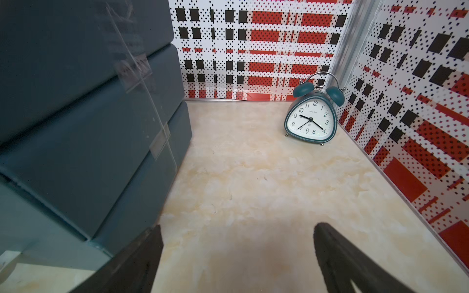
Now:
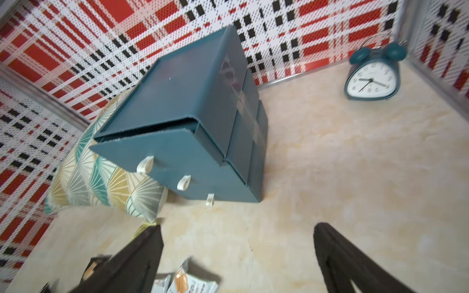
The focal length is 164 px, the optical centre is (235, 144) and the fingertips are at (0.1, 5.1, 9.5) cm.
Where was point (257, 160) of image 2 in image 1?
[146, 187]
